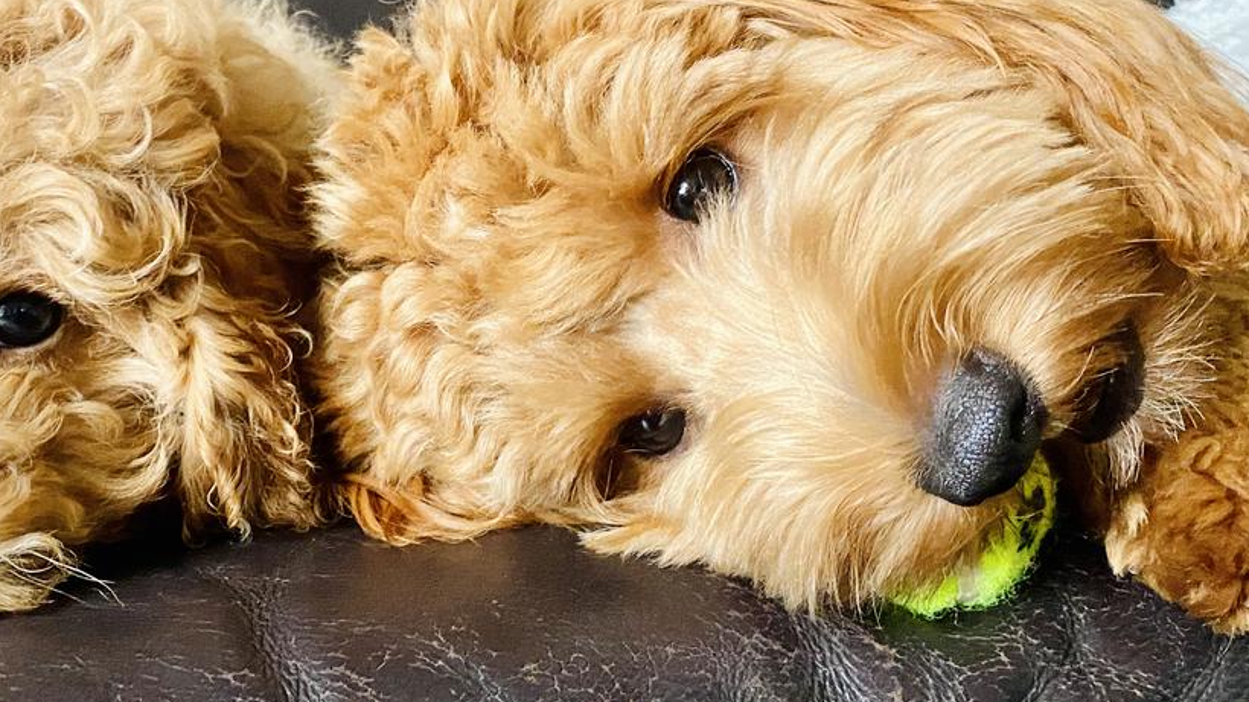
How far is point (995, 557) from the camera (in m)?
0.29
